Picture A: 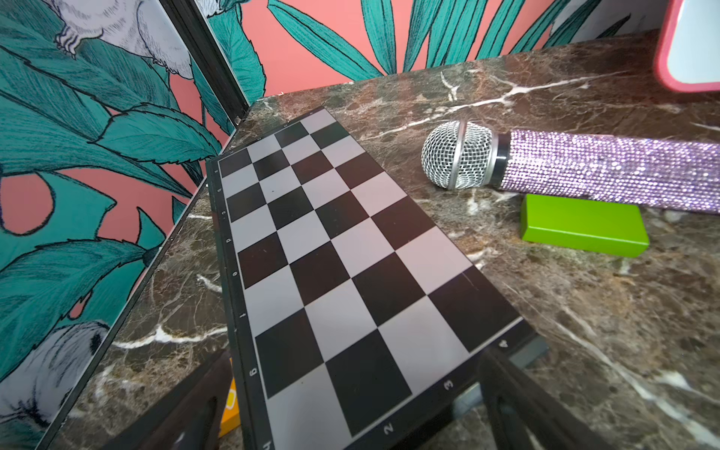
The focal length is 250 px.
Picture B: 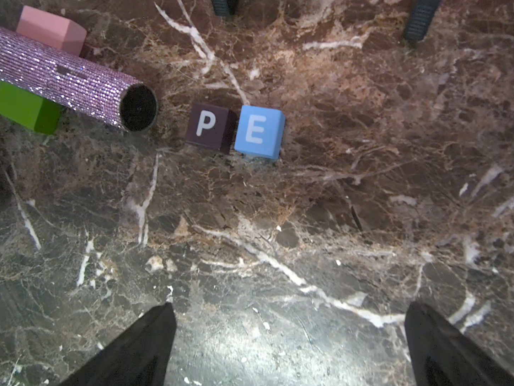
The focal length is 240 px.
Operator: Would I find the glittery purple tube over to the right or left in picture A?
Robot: right
